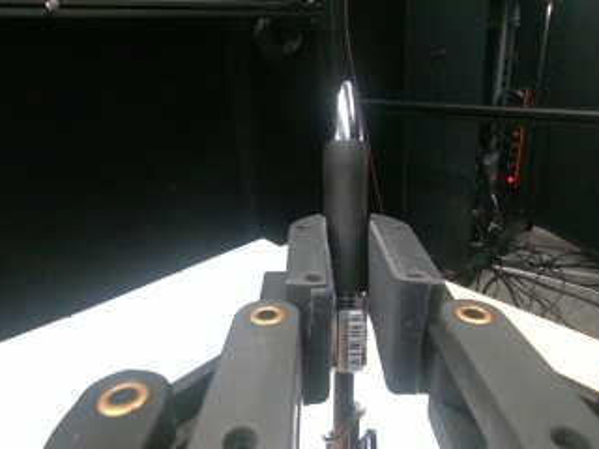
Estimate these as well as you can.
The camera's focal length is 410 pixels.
depth from camera for the point at (532, 281)
(Unit: cm) Just the number. Answer: 170
From the camera, how far is the point at (15, 137)? (Unit: cm) Just the number. Answer: 71
Along the optical axis, what's the offset from the point at (145, 255) to the point at (298, 154)? (Unit: cm) Just the number. Answer: 31
More than 300 cm between the camera and the point at (461, 75)? Answer yes or no. Answer: no
Give me the direct distance from the point at (532, 281) to the point at (298, 154). (Unit: cm) Just the number. Answer: 119
The point at (598, 227) — depth? (Unit: cm) Just the number. Answer: 155
Estimate the camera's range to the point at (322, 322). (Unit: cm) Just the number. Answer: 7
